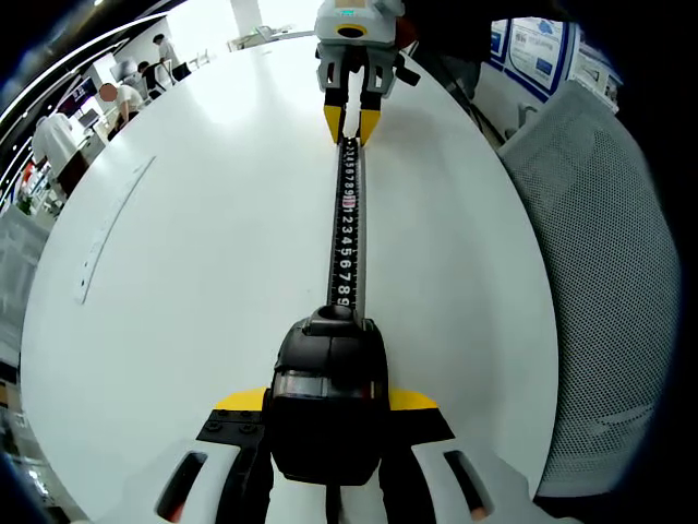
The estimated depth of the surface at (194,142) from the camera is 0.294 meters.
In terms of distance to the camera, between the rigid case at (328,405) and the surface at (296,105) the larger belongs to the surface at (296,105).
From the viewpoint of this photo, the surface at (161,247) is 0.203 meters away.
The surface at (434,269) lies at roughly 0.174 meters from the camera.
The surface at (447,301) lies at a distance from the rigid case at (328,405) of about 0.133 meters.
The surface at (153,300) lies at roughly 0.178 meters from the camera.
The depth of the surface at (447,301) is 0.163 meters.
